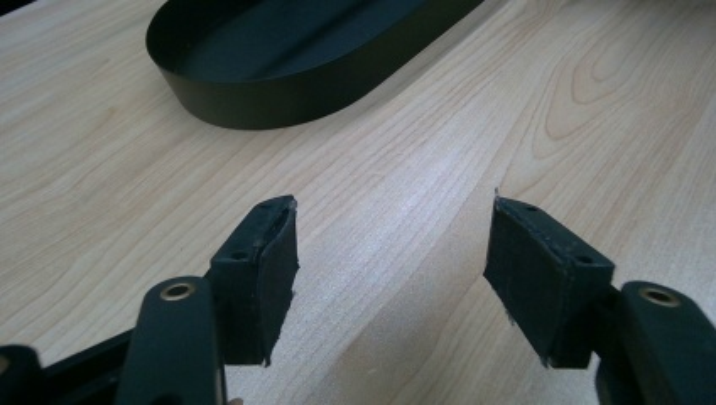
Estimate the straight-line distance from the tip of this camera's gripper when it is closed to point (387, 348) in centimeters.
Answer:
4.4

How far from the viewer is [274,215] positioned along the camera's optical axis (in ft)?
0.294

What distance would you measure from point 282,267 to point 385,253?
6.5 cm

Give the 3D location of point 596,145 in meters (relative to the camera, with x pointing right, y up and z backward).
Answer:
(0.107, 0.026, -0.164)

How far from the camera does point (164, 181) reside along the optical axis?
0.185 meters

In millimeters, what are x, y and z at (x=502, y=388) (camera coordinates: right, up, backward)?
(45, -58, -113)

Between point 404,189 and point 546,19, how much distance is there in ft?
0.524

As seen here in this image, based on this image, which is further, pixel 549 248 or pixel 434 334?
pixel 434 334

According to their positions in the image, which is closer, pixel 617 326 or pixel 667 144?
pixel 617 326

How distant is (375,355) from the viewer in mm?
124

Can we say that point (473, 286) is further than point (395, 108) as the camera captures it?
No

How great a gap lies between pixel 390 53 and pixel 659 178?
0.139 metres

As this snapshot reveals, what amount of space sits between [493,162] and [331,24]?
157mm

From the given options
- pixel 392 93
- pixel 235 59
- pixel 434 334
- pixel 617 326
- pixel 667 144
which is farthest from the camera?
pixel 235 59

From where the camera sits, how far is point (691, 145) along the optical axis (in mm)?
157

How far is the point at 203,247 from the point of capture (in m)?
0.158

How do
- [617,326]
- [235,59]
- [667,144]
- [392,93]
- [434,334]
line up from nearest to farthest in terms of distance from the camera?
[617,326], [434,334], [667,144], [392,93], [235,59]

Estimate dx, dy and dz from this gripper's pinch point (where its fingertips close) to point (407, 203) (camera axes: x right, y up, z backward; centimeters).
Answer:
(1.2, 0.7, -4.5)

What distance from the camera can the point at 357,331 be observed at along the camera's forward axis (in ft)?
0.423

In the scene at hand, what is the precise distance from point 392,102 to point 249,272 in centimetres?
15.1

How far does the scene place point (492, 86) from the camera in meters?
0.196

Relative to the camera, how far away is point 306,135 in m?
0.192

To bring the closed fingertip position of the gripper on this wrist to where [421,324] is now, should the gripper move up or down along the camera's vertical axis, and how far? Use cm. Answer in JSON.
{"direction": "down", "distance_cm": 3.5}

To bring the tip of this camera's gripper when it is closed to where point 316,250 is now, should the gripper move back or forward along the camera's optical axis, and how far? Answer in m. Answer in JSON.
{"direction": "forward", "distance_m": 0.037}

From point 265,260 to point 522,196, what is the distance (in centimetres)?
11.8

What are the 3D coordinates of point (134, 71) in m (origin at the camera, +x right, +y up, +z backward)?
(-0.155, 0.091, -0.251)

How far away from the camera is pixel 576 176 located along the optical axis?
15.6cm
